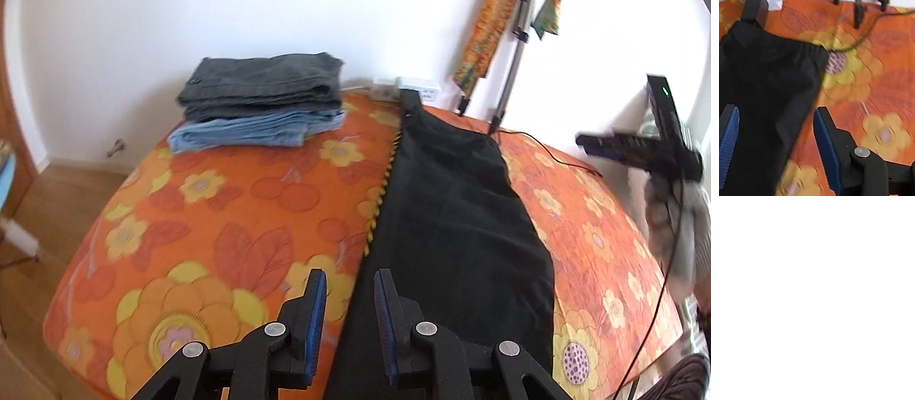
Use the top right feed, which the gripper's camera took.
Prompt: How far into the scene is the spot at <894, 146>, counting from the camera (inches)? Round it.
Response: approx. 10 inches

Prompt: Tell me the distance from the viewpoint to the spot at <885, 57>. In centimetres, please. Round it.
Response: approx. 34 centimetres

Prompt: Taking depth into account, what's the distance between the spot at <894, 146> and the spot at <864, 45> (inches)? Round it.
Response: approx. 7 inches

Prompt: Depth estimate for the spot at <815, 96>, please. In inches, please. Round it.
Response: approx. 11 inches

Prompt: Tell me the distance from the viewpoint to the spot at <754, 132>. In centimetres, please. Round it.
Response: approx. 27 centimetres

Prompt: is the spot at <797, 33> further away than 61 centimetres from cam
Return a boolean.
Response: false

